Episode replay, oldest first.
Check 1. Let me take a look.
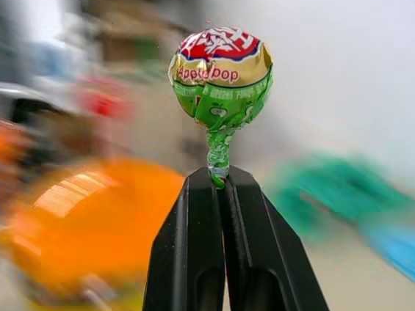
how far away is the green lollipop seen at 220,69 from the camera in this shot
~7.8 cm
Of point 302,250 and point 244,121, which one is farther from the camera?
point 244,121
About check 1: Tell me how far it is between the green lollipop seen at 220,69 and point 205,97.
~0.8 cm
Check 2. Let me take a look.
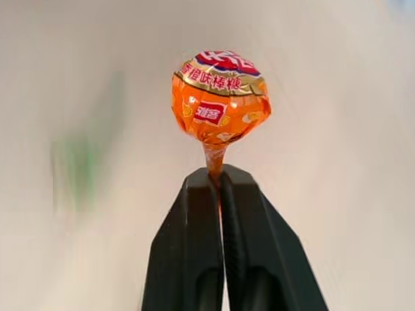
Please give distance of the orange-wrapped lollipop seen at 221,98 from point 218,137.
~1.2 cm
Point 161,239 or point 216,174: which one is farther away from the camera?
point 216,174
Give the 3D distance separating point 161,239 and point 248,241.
~2.0 cm
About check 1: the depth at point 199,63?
~8.0 cm
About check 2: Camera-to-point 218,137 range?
~8.8 cm
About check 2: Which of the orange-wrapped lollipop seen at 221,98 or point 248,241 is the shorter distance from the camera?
point 248,241
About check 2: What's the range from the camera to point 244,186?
~8.2 cm
